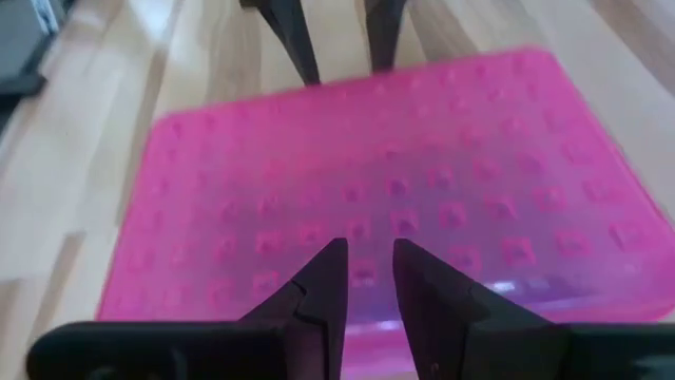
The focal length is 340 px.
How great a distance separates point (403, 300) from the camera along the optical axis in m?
0.094

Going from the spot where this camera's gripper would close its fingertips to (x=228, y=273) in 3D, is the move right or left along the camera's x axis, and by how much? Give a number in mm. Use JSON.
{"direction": "left", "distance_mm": 51}

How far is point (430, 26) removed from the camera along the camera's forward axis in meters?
0.278

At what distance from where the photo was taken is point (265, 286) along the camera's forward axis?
11.9 cm

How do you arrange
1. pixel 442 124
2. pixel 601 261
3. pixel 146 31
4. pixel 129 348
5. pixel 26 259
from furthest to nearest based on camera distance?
pixel 146 31 → pixel 26 259 → pixel 442 124 → pixel 601 261 → pixel 129 348

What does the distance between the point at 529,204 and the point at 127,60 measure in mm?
361

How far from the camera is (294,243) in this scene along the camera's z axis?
12.6cm

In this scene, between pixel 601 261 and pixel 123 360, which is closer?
pixel 123 360

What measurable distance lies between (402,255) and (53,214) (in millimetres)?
260

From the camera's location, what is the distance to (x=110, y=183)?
24.5 centimetres

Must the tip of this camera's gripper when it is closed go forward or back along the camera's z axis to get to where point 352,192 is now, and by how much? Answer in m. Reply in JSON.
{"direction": "forward", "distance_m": 0.024}

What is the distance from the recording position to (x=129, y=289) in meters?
0.127

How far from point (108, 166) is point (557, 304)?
0.287 m

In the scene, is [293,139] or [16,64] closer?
[293,139]

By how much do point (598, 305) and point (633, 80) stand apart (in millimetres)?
190

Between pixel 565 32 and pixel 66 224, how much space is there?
14.93 inches

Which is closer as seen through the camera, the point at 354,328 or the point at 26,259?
the point at 354,328

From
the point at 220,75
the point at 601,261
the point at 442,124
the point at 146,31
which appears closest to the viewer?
the point at 601,261

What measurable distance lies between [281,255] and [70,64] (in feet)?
1.166

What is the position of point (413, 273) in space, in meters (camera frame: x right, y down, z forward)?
(0.018, 0.020, 0.085)

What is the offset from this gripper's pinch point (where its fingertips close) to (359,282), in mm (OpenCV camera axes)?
(-4, 11, 6)

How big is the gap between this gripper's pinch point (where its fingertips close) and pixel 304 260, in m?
0.027

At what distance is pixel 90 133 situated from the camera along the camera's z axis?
277mm

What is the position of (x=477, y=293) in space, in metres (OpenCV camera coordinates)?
(0.028, 0.021, 0.070)

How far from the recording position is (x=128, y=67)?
31.7 centimetres

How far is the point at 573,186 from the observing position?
121 millimetres

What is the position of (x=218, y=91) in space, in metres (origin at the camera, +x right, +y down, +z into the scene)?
(-0.098, -0.083, 0.278)
